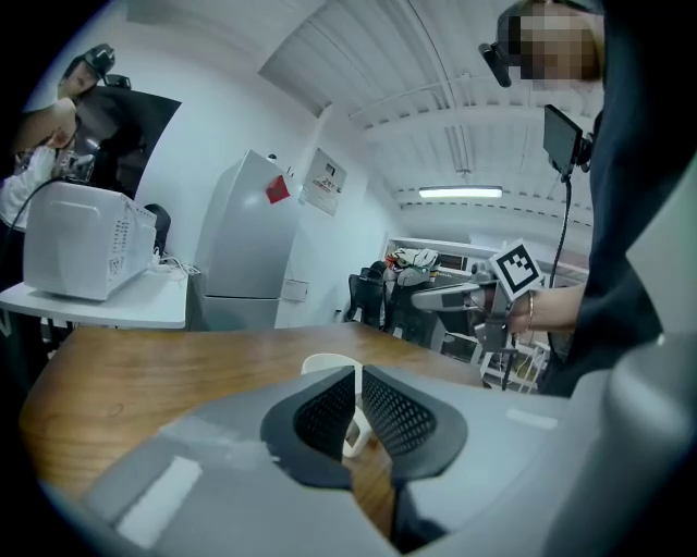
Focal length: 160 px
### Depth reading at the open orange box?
I don't see any open orange box in this image.

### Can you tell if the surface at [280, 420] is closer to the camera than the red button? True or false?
I don't see any red button in this image.

### So is the surface at [370, 189] further from the camera than 100 cm, would you say? True or false?
true

### Estimate depth: the mug.
Depth: 23.0 cm.

